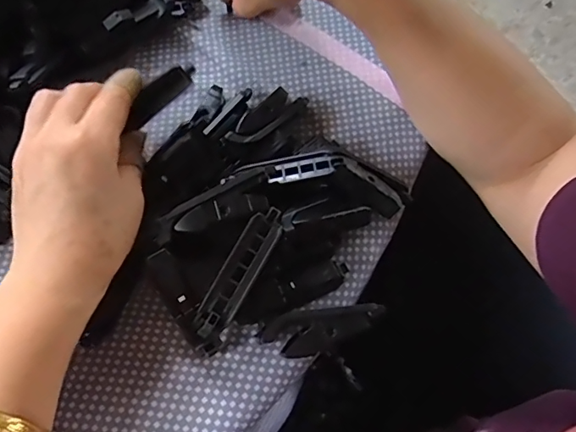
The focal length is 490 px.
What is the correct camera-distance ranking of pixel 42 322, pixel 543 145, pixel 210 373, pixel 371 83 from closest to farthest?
pixel 42 322
pixel 210 373
pixel 543 145
pixel 371 83

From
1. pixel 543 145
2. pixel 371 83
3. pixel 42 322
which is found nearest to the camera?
pixel 42 322

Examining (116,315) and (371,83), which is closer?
(116,315)

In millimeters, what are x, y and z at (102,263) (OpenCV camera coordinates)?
(-92, 23, 238)

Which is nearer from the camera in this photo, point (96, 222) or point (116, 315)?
point (96, 222)

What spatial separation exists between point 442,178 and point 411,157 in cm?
4.9

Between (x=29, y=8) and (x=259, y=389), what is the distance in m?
0.271

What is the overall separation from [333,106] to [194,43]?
0.109 meters

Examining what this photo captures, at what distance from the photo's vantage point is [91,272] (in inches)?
9.25

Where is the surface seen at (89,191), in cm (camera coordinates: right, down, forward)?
(-9.7, -1.2, 23.4)

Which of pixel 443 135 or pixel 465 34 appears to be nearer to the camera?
pixel 465 34

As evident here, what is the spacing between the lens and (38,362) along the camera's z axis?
0.222 m

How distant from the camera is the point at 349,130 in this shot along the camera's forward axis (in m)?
0.340

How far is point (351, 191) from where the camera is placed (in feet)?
0.998

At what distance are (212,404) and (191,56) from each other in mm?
233

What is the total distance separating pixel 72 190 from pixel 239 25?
7.68 inches

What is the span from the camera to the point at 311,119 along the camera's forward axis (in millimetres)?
339

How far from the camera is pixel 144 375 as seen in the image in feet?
0.885

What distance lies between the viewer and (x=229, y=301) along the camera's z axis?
25.7cm

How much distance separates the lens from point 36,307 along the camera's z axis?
22.1 centimetres

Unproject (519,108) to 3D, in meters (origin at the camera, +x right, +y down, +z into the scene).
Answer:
(0.140, -0.065, 0.311)

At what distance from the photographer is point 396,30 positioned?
288mm

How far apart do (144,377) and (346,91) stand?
0.229m
